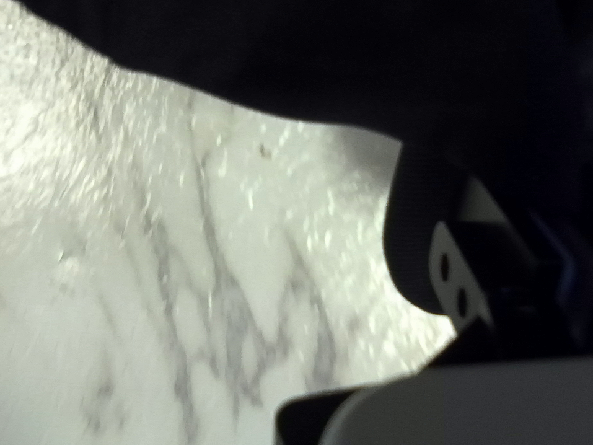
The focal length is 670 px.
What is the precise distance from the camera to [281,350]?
24.3 centimetres

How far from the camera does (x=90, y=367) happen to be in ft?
0.81

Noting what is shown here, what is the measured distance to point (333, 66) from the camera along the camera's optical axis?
173mm

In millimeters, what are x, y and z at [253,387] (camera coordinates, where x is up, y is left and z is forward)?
(-62, 17, 252)

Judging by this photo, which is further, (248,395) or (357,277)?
(248,395)

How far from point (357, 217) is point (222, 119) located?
0.175ft

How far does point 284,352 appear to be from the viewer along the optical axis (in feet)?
0.80

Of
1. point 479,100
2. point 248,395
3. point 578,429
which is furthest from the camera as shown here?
point 248,395

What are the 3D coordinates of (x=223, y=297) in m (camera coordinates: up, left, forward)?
(-0.026, 0.026, 0.231)

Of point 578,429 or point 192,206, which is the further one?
point 192,206

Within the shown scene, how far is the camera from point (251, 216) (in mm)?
216

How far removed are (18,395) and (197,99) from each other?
0.14 m

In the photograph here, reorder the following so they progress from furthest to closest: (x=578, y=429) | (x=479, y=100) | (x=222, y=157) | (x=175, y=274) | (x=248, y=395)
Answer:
(x=248, y=395) → (x=175, y=274) → (x=222, y=157) → (x=479, y=100) → (x=578, y=429)

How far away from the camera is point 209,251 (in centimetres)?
22.2

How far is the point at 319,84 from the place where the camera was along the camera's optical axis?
0.575ft

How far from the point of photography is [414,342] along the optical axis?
9.46 inches

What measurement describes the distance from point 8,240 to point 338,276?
0.370ft

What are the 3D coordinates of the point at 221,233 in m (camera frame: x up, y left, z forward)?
(-0.004, 0.025, 0.219)

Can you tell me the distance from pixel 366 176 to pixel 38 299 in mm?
123

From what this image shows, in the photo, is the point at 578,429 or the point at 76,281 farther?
the point at 76,281

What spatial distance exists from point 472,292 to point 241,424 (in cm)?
15.7

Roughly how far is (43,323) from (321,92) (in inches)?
5.37

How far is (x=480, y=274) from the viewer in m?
0.13
